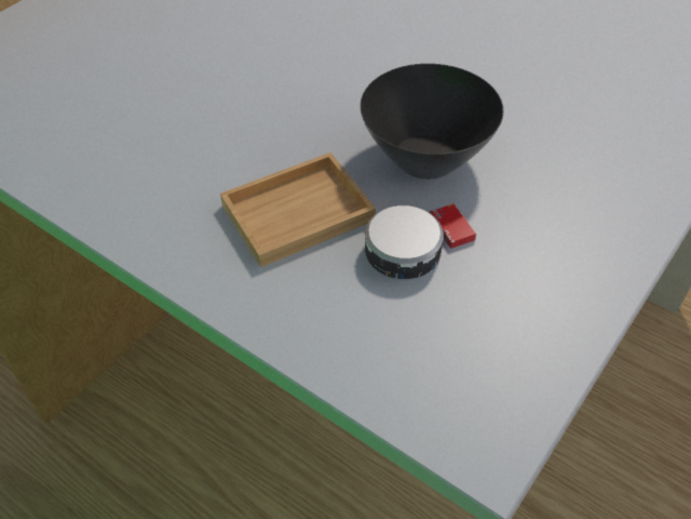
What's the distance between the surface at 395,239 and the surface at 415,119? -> 22cm
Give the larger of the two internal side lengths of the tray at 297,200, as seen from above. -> 13cm
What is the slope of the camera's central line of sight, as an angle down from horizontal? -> 49°
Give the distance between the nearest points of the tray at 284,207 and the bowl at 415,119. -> 5cm
